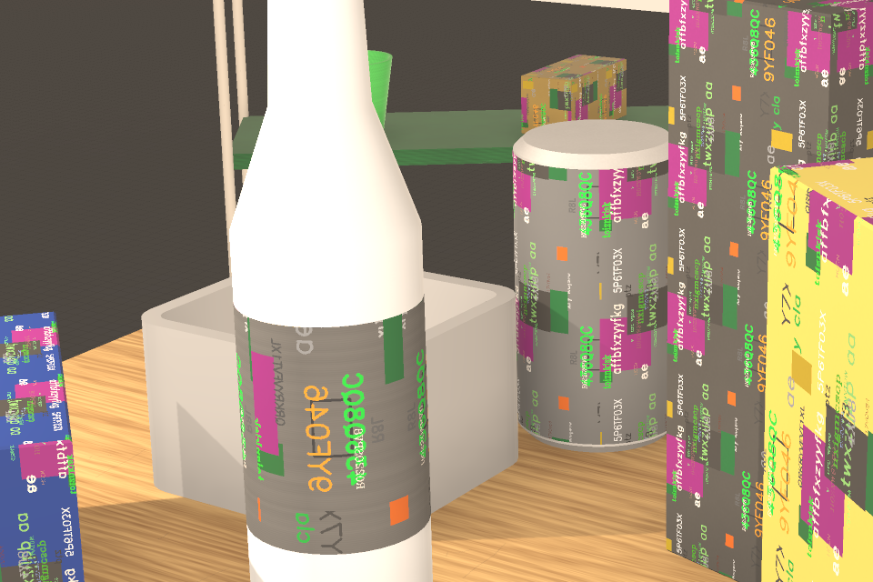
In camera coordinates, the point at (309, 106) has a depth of 0.628 m.
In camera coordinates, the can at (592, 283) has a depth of 0.810 m.
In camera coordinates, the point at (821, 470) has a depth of 0.489 m.
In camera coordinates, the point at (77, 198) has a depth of 3.968 m.
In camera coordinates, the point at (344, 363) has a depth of 0.638 m.
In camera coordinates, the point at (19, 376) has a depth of 0.707 m.
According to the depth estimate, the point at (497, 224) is 3.722 m from the camera.
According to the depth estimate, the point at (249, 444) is 0.662 m from the camera.
